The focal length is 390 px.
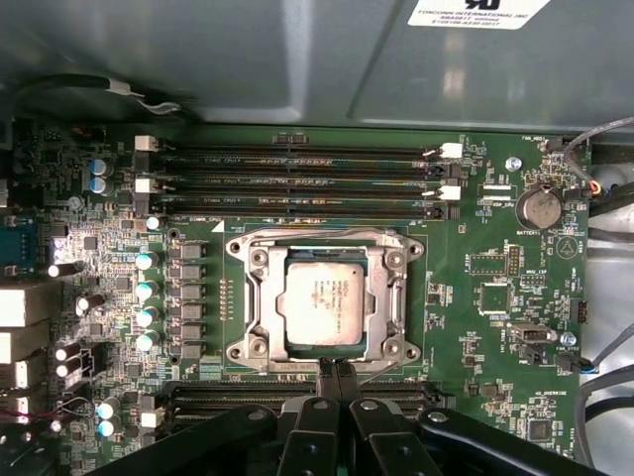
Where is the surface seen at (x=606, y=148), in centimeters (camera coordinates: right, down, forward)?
(17.1, -5.7, 22.7)

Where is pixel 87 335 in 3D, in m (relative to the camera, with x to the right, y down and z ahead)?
(-0.121, 0.048, 0.207)

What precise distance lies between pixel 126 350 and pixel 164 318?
2.7 cm

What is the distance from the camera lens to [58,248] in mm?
204

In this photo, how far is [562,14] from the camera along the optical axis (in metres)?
0.10

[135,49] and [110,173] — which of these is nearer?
[135,49]

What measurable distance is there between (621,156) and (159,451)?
0.905ft

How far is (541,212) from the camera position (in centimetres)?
20.6

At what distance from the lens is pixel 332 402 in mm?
113

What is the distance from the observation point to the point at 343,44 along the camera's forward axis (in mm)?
116

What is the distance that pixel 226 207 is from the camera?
0.20 metres

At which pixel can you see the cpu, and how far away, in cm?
(327, 302), 20.2 cm

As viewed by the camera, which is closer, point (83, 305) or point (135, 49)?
point (135, 49)

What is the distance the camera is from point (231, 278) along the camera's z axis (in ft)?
0.68

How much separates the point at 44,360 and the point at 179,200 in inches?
4.32

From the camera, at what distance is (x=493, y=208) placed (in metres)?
0.21

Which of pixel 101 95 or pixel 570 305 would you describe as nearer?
pixel 101 95

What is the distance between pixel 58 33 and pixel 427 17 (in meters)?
0.11
